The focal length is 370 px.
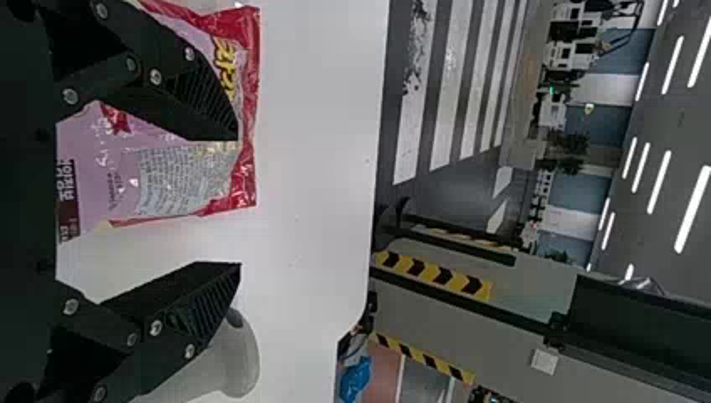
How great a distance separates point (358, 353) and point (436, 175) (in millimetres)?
1741

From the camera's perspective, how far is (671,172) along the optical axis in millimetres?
6435

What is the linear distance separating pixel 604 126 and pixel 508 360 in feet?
45.041

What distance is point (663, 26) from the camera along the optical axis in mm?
10786

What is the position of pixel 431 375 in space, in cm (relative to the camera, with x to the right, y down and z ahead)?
(102.2, 253.8, 525.0)

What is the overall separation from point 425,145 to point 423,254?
92.7 centimetres

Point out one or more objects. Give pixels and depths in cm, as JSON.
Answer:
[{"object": "bag", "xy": [180, 180], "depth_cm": 26.5}]

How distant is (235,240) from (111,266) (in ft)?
0.408

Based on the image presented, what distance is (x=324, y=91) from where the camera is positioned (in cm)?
47.1

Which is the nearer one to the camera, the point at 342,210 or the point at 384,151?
the point at 342,210

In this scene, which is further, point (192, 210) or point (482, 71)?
point (482, 71)

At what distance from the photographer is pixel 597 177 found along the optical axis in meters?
13.289

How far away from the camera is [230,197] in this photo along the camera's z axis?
1.094 feet

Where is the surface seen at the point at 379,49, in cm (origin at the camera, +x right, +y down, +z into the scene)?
(2.9, -23.3, 56.3)

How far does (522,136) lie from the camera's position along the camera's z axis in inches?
267.78

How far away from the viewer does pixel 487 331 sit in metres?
2.282

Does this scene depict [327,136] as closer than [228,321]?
No

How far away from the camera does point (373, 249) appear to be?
2551 millimetres
